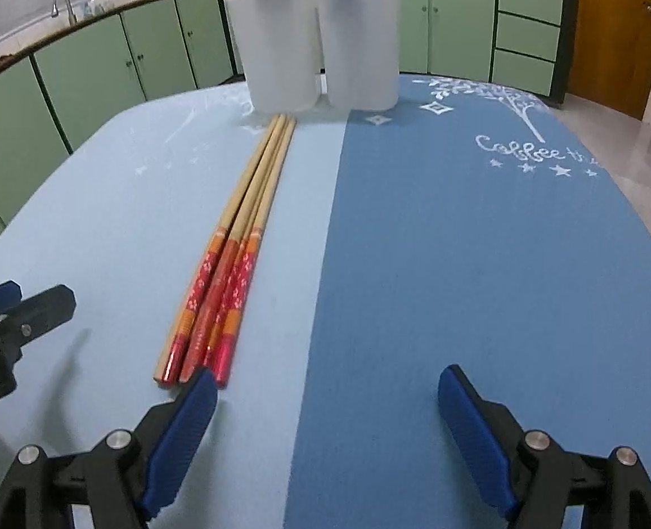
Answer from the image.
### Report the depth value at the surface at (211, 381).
Approximately 0.112 m

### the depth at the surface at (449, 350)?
Approximately 0.129 m

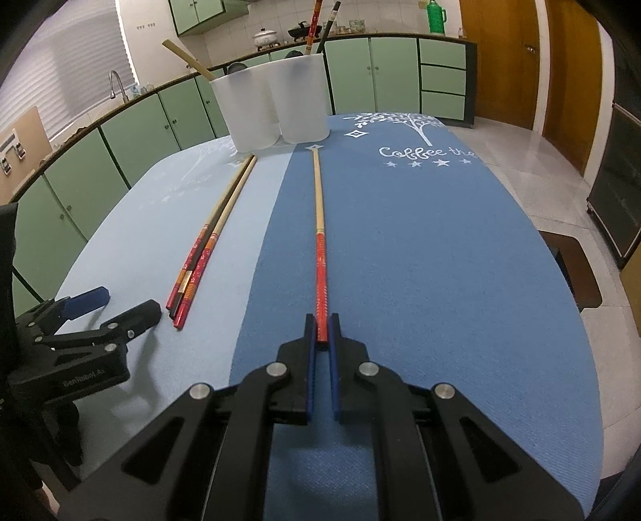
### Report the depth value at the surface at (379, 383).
Approximately 0.067 m

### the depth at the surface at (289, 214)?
Approximately 0.201 m

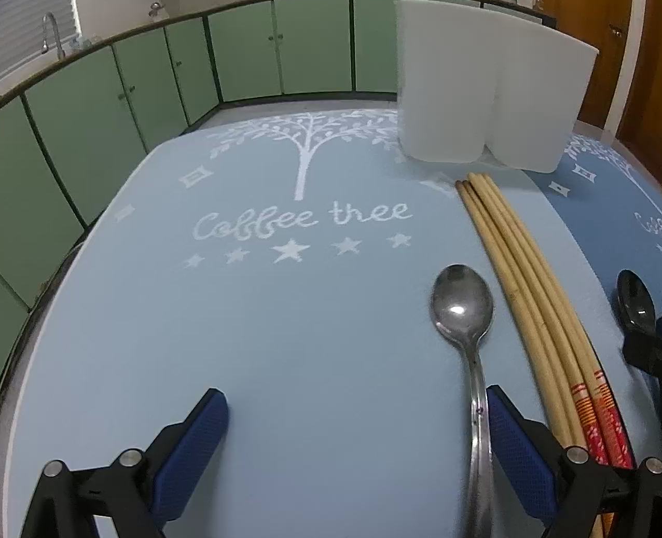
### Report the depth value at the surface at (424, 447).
Approximately 0.096 m

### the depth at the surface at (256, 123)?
Approximately 0.297 m

